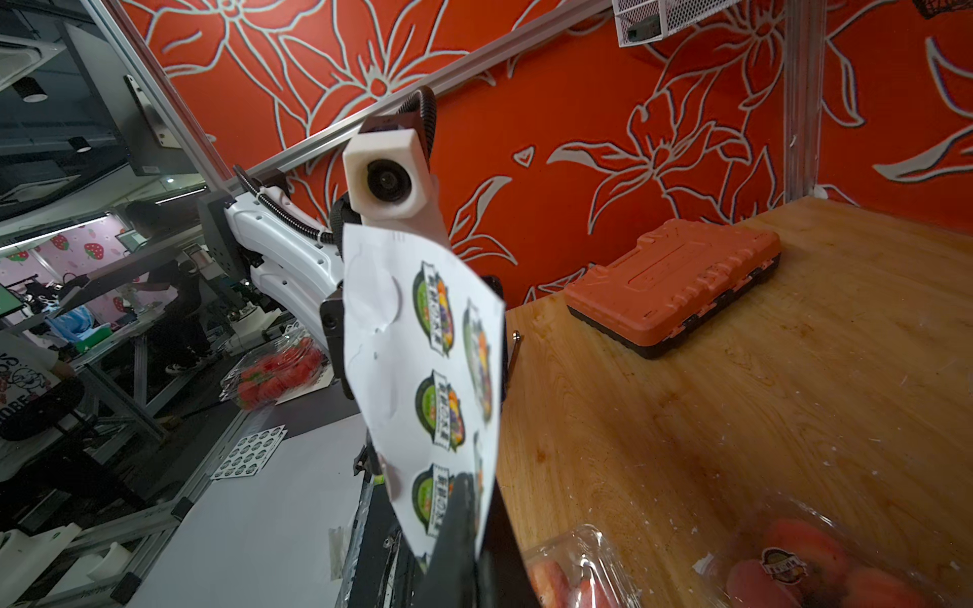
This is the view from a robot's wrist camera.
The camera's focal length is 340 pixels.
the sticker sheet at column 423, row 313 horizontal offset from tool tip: 1.5 centimetres left.
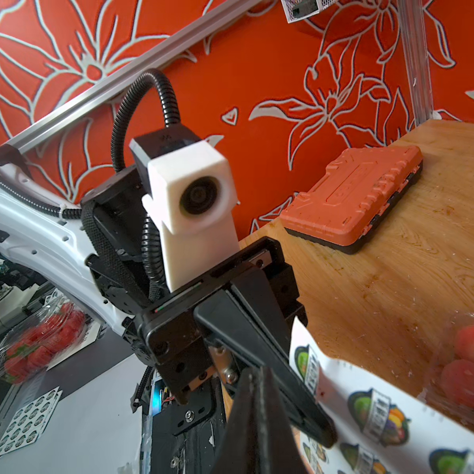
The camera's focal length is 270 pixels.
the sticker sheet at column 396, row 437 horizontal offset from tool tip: 4.4 centimetres right.
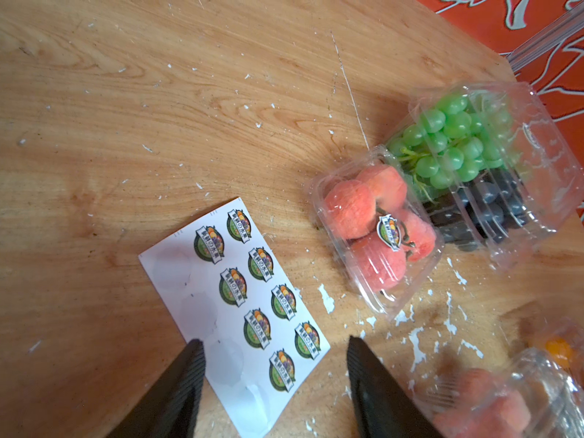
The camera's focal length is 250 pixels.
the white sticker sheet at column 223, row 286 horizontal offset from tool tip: 3.1 centimetres left.
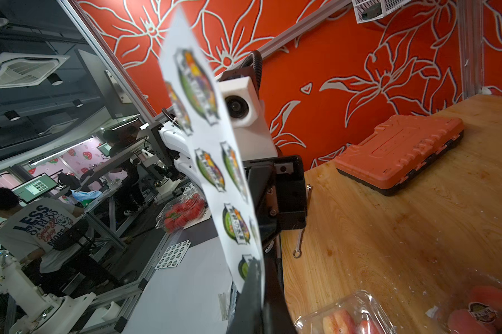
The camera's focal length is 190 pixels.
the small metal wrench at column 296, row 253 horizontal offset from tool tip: 8.2 centimetres right.
